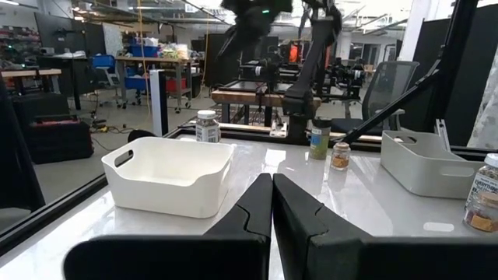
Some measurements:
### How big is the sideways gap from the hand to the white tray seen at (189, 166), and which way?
Just about 13.1 centimetres left.

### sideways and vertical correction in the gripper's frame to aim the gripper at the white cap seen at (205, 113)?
You'd move 10.9 centimetres left and 7.2 centimetres down.

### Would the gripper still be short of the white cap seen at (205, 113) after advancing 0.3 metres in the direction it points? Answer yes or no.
yes

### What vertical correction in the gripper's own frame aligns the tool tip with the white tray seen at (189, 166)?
Move the gripper 15.8 centimetres down.

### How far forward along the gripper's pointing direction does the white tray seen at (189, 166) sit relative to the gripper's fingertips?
34.9 centimetres along the approach axis.

